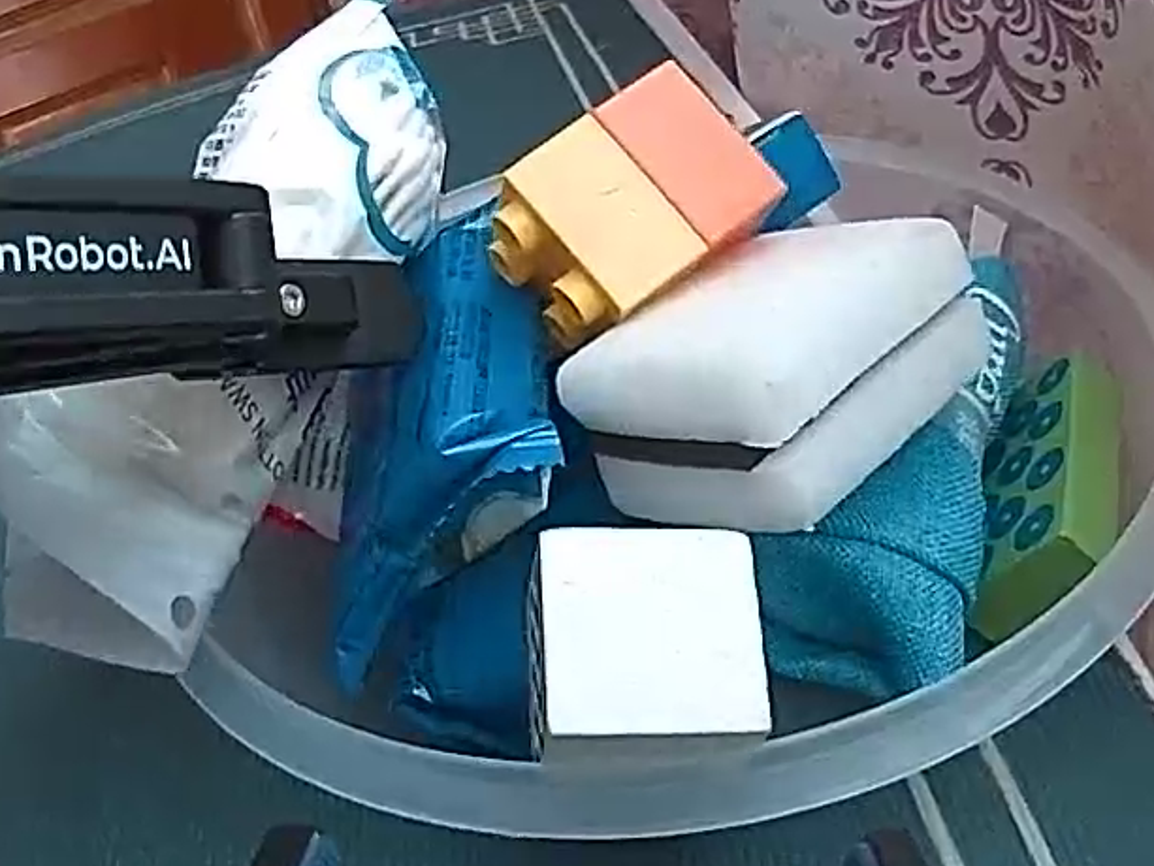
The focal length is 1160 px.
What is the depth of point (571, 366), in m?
0.18
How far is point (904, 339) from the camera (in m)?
0.18
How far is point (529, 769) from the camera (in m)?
0.16
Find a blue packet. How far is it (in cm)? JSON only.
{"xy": [432, 477], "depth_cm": 17.6}
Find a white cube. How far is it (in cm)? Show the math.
Pixel: (650, 639)
Endpoints: (534, 645), (760, 626)
Span in pixels = √((760 - 534)² + (645 - 626)²) = 227 px
Actual span ≈ 3.1 cm
Depth = focal length · actual span / span in pixels = 1160 · 3.1 / 227 = 15.8 cm
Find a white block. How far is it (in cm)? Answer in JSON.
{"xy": [772, 366], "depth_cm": 16.6}
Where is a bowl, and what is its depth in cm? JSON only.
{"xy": [674, 778], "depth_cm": 15.7}
